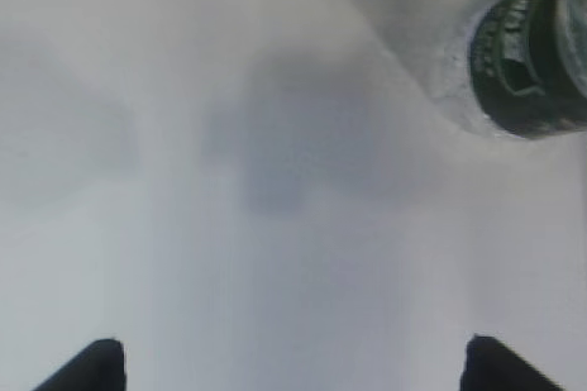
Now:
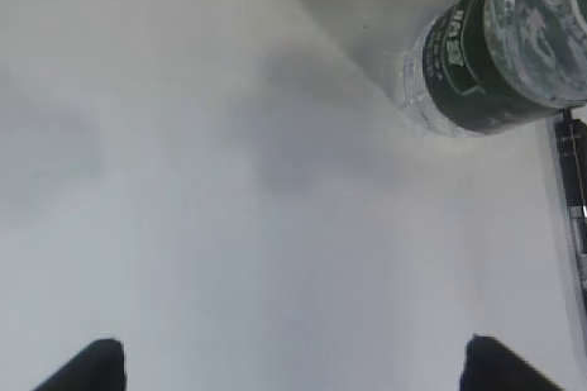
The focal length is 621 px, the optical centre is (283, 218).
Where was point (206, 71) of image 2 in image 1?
[229, 46]
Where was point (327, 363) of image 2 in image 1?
[335, 373]
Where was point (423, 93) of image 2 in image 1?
[464, 88]
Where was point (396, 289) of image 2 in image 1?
[415, 298]
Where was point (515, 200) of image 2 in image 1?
[549, 212]
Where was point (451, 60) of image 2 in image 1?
[506, 54]
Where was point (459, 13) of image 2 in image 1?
[523, 2]
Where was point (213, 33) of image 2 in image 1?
[239, 4]
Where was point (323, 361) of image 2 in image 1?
[331, 370]
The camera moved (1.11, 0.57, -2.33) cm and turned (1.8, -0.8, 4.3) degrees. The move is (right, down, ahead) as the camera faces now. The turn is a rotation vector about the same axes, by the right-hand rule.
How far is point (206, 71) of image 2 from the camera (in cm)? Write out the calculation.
Match in image 1: (229, 46)
Lens distortion: small
With the camera's turn undone = (229, 46) rotated by (-1.8, 0.8, -4.3) degrees = (226, 71)
Disparity in x = 226 - 206 = 20 px
Pixels from centre = 226 - 283 = -57 px
Depth = (focal length × move right - pixels from centre × move ahead) / disparity = (621 × 1.11 - (-57) × (-2.33)) / 20 = (689.31 - 132.81) / 20 = 556.5 / 20 = 27.8 cm
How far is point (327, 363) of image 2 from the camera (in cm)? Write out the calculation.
Match in image 1: (335, 373)
Lens distortion: small
With the camera's turn undone = (335, 373) rotated by (-1.8, 0.8, -4.3) degrees = (357, 389)
Disparity in x = 357 - 327 = 30 px
Pixels from centre = 357 - 283 = 74 px
Depth = (focal length × move right - pixels from centre × move ahead) / disparity = (621 × 1.11 - 74 × (-2.33)) / 30 = (689.31 - (-172.42)) / 30 = 861.73 / 30 = 28.7 cm
